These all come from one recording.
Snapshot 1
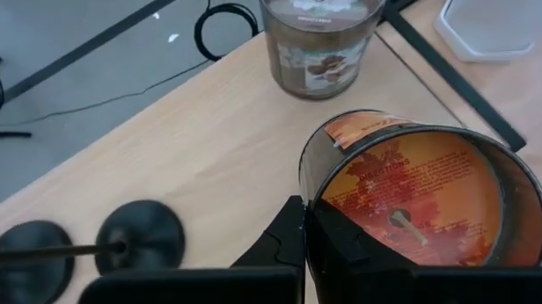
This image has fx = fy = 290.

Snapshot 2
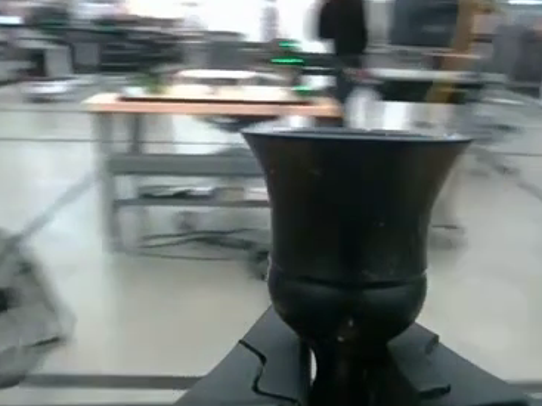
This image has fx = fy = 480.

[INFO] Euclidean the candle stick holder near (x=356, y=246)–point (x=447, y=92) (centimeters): 285.6
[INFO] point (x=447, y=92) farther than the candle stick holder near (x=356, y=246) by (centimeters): 260.9
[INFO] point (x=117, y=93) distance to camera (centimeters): 233.5
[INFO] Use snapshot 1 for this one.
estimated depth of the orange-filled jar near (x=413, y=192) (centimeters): 11.6
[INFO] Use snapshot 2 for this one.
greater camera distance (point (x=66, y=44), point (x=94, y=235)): point (x=66, y=44)
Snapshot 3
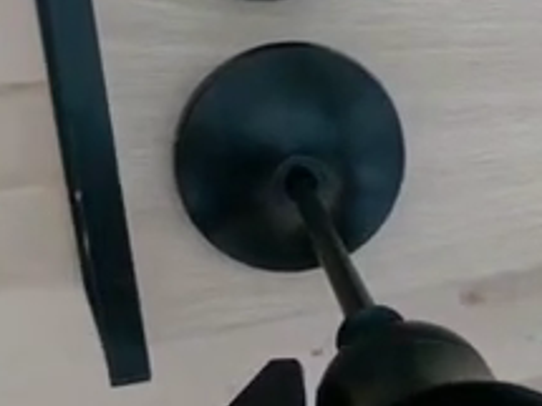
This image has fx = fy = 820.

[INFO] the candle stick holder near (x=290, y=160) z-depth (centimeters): 23.8
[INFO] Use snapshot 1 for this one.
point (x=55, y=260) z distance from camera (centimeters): 20.8
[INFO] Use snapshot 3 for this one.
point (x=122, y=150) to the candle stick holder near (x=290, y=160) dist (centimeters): 4.9
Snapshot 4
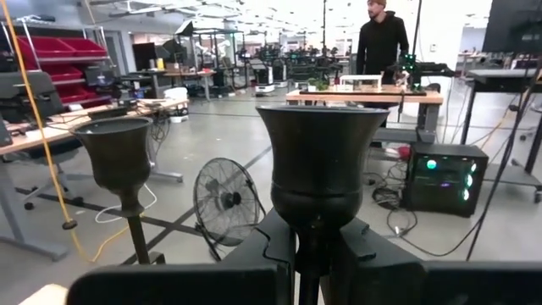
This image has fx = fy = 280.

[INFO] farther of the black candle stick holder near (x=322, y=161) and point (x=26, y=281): point (x=26, y=281)
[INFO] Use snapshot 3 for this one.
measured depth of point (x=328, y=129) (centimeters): 24.2
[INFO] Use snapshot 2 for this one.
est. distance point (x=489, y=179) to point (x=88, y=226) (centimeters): 355.5
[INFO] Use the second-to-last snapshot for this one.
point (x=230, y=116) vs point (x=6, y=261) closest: point (x=230, y=116)
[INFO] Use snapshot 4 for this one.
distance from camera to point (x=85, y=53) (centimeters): 395.9
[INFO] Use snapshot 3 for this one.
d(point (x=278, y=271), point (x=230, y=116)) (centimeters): 5.0
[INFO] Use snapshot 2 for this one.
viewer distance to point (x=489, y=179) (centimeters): 447.5
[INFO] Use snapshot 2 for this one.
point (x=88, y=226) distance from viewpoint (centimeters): 288.0
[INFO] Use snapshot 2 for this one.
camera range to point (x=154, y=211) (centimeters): 313.0
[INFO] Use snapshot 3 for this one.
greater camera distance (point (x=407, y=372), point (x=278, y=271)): point (x=278, y=271)
